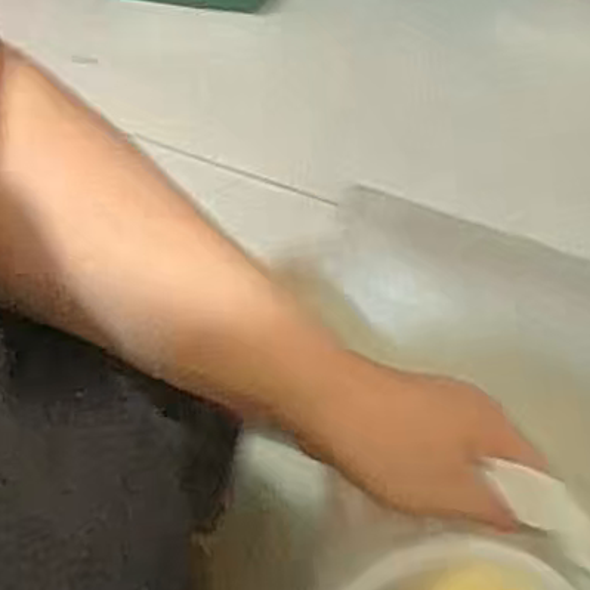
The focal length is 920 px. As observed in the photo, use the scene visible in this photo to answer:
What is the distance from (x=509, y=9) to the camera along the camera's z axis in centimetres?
139.0

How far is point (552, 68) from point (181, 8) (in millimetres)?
603

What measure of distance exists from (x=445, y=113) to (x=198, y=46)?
0.425 meters

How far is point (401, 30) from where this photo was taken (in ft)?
4.802

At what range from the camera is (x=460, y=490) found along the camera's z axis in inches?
16.12

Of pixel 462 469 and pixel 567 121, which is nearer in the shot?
pixel 462 469

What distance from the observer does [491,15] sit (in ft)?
4.608

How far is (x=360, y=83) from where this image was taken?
152.8 cm

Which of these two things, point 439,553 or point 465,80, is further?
point 465,80

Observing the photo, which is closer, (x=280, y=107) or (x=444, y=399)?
(x=444, y=399)

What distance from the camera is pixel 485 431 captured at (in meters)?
0.418

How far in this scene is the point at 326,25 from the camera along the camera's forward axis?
4.888 feet

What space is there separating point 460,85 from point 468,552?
119.1 centimetres

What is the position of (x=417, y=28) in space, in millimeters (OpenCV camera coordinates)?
(197, -430, 1453)

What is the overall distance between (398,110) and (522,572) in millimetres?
1213

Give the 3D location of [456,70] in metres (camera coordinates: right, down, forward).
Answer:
(0.263, -0.368, 1.473)

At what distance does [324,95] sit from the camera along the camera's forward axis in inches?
60.94

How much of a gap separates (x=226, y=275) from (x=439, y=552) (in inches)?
5.76

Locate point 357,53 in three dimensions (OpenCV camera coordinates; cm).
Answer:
(10.2, -40.0, 150.3)

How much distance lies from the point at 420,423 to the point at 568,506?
7.8 centimetres

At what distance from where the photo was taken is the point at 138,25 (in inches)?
58.76
